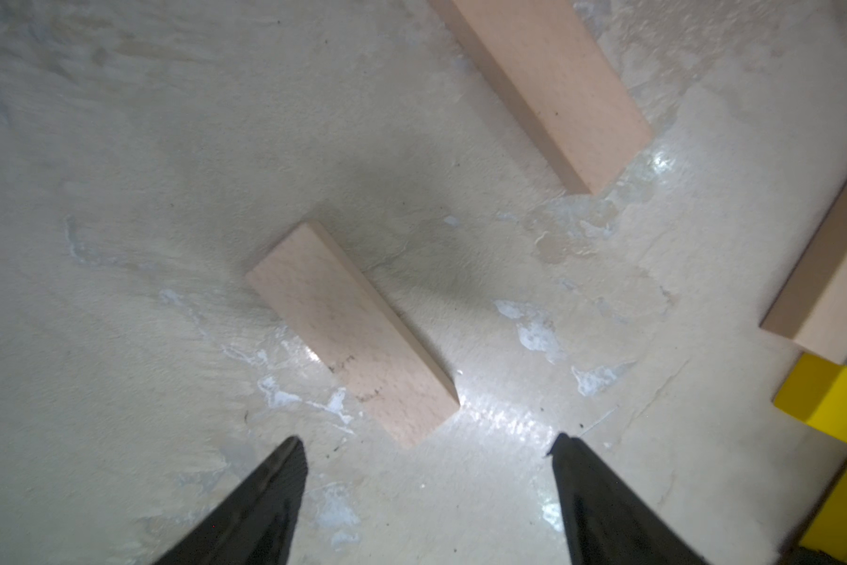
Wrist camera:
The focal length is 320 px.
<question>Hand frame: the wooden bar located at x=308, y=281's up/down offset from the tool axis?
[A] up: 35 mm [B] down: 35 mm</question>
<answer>[A]</answer>
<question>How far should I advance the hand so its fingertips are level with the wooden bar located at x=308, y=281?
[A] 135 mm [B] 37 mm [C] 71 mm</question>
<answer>[B]</answer>
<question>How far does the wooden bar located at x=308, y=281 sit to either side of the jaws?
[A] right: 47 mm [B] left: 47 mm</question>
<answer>[B]</answer>
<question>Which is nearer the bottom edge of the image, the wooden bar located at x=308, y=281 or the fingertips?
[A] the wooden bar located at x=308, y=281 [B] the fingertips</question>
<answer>[B]</answer>
